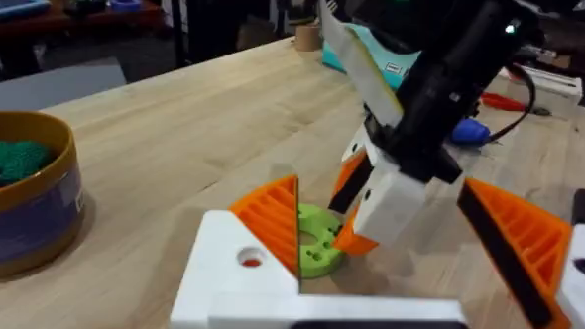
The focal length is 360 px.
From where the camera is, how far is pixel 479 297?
0.342 meters

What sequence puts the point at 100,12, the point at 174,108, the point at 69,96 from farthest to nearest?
1. the point at 100,12
2. the point at 69,96
3. the point at 174,108

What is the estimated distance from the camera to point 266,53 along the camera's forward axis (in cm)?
84.9

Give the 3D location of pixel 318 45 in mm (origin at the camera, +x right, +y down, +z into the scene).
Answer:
(66, -299, 908)

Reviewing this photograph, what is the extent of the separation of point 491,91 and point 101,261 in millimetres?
779

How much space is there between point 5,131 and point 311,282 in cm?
32.4

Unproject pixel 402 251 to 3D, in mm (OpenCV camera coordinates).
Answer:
(116, 92, 381)

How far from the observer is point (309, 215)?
1.257 feet

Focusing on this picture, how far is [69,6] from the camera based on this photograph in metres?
1.199

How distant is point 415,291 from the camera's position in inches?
13.43

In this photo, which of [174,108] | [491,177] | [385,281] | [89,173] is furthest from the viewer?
[174,108]

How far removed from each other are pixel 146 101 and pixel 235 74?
195mm

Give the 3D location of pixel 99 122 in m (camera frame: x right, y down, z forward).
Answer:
(-0.282, -0.062, 0.532)

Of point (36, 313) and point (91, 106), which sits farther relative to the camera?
point (91, 106)

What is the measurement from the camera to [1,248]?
0.283m

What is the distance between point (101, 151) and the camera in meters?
0.476

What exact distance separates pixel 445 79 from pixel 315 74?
1.765 feet

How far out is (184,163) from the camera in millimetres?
473

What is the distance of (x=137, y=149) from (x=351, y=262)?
1.047ft

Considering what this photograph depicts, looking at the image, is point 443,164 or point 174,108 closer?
point 443,164

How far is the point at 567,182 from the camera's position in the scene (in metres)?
0.522

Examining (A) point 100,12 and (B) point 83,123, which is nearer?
(B) point 83,123

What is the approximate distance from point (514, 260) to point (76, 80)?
1.267m
